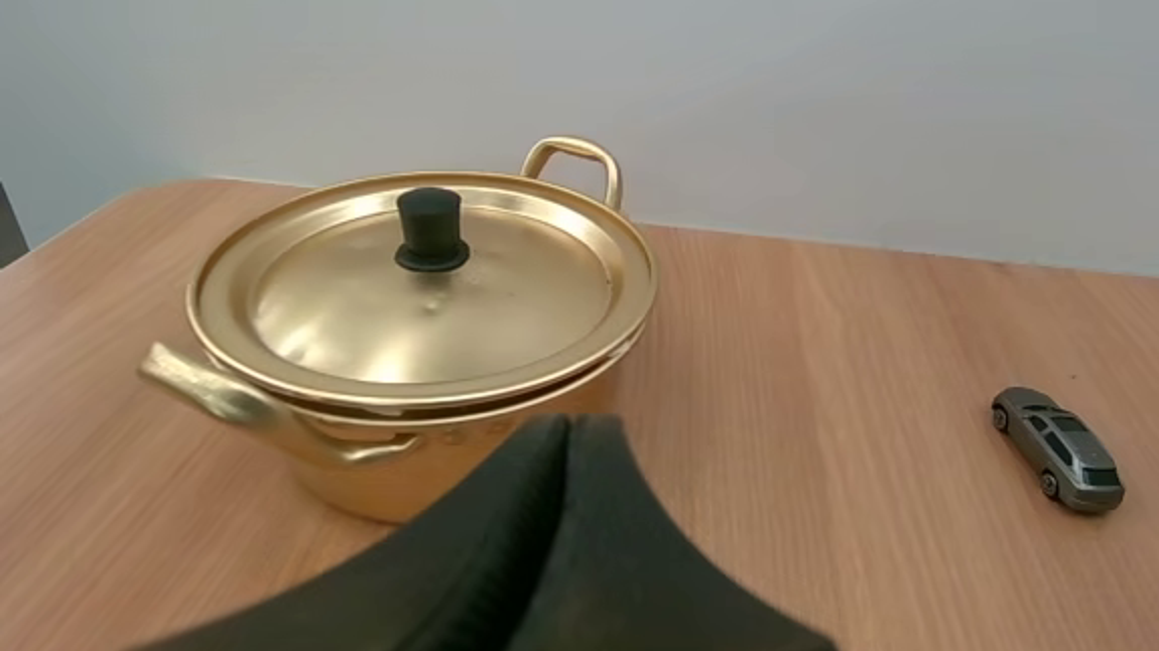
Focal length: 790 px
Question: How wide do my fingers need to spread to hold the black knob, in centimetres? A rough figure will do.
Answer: 2 cm

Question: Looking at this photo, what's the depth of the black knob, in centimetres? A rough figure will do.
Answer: 28 cm

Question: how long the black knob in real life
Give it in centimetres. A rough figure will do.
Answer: 3 cm

